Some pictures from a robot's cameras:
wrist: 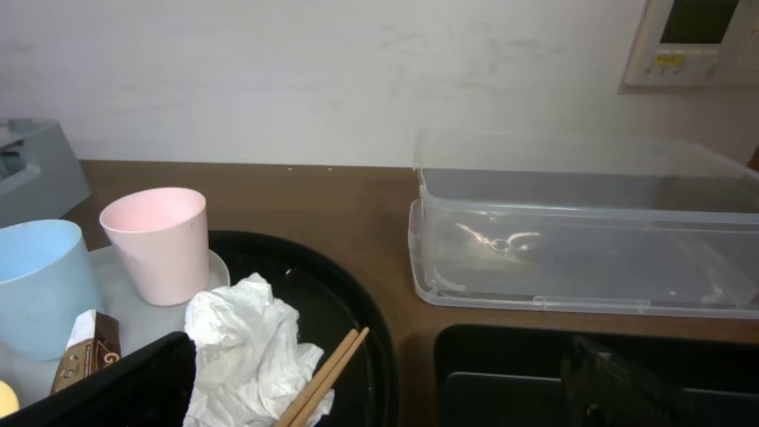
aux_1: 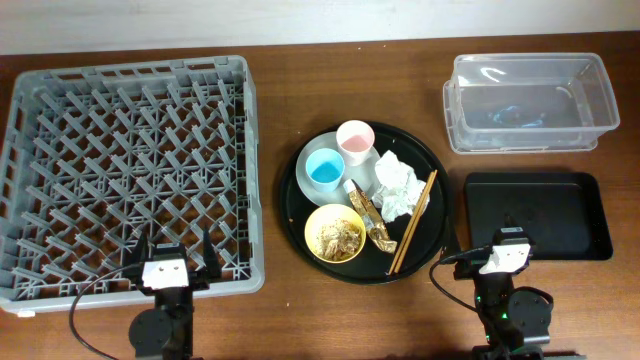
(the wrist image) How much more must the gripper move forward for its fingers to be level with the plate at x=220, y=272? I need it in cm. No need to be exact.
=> 23
